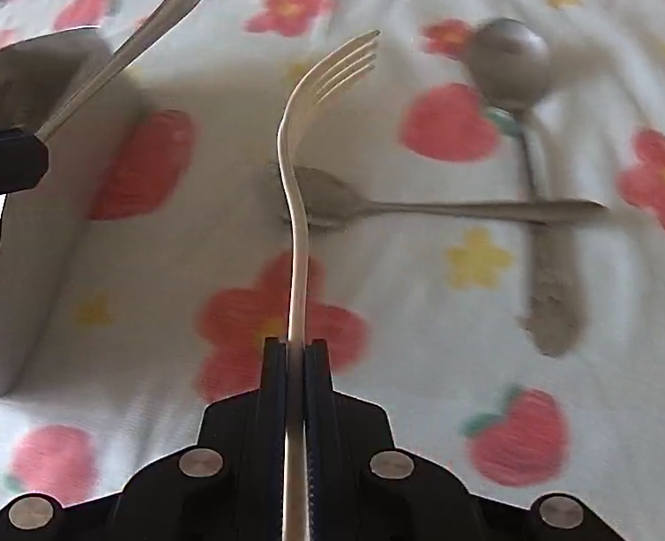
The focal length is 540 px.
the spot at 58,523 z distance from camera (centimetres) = 6.4
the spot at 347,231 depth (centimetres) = 22.5
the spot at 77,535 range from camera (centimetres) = 6.8
